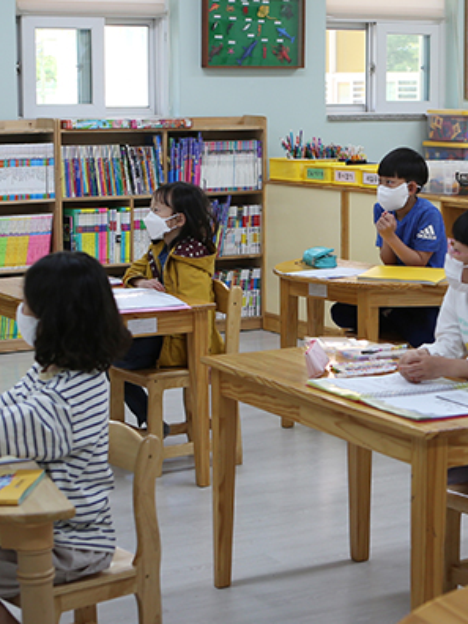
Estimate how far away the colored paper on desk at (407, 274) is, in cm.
398.2
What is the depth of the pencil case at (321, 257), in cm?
426.6
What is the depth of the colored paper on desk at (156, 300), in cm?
362.8
